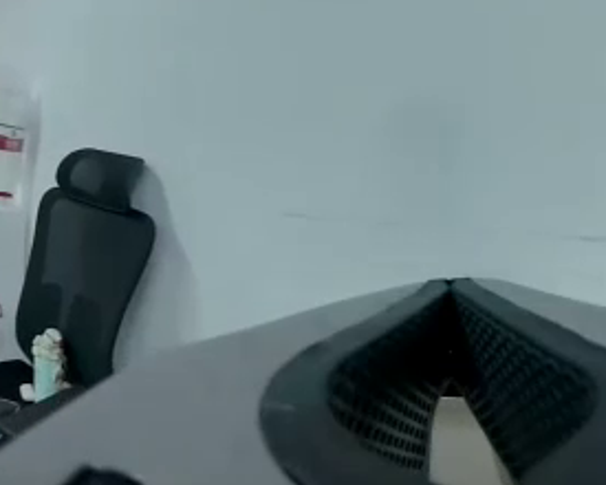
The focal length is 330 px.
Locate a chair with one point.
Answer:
[87,263]

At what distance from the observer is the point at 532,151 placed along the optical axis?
658 mm

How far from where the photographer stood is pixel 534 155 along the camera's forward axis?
65.8 cm

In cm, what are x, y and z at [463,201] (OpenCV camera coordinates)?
(37.8, -8.2, 74.4)

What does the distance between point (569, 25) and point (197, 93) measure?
1.134 m

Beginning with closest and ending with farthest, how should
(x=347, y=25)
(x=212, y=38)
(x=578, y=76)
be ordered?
1. (x=578, y=76)
2. (x=347, y=25)
3. (x=212, y=38)

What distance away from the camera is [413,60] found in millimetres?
743

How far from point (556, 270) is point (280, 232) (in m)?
0.710

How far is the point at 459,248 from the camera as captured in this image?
76.5 cm

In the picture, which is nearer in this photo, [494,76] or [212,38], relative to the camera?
[494,76]

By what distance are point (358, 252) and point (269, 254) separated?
24.0 centimetres

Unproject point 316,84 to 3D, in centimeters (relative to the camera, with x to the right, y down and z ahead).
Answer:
(1.5, -41.6, 85.4)

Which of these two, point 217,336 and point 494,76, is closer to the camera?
point 494,76

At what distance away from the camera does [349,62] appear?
811 millimetres

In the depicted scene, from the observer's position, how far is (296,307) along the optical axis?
37.25 inches

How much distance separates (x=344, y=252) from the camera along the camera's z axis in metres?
0.875

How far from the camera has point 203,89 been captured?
996mm

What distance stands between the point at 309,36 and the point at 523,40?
61.5 cm
